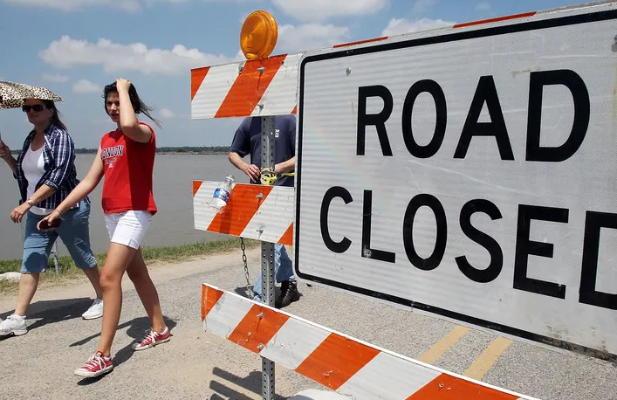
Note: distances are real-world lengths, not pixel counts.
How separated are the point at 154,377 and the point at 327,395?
1.38 m

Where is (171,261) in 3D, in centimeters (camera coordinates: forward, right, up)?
(778, -212, -97)

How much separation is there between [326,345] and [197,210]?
1133 millimetres

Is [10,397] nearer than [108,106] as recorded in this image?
Yes

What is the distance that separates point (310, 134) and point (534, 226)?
1.05 m

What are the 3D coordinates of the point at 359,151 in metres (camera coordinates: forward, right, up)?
(1.93, 0.21, 0.19)

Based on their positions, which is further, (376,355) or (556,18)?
(376,355)

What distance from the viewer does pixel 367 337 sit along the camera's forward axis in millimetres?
4324

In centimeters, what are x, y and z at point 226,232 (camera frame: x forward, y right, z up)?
(271, -44, -18)

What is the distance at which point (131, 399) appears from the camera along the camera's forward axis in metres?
3.20

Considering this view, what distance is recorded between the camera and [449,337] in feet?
13.9

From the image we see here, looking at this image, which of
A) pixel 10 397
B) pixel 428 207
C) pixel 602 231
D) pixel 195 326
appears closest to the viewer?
pixel 602 231

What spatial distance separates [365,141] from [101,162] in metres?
2.77

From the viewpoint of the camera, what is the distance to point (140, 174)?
3.78 m

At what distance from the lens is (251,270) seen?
6938 millimetres

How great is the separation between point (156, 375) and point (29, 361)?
111cm

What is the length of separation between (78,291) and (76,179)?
1674mm

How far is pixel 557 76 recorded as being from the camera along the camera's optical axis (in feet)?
4.50

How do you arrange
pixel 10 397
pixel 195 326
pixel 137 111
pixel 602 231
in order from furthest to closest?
pixel 195 326
pixel 137 111
pixel 10 397
pixel 602 231

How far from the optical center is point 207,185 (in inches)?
108

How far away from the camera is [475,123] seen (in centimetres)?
155

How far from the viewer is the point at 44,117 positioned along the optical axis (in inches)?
189

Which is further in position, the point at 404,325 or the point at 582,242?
the point at 404,325
